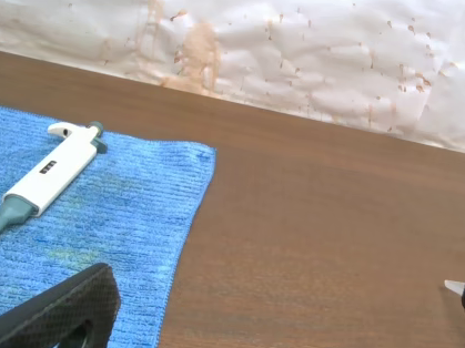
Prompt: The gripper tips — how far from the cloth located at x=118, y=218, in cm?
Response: Around 26.9 cm.

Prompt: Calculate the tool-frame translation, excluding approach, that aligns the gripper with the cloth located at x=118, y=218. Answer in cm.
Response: 15.9 cm to the left / 12.2 cm down.

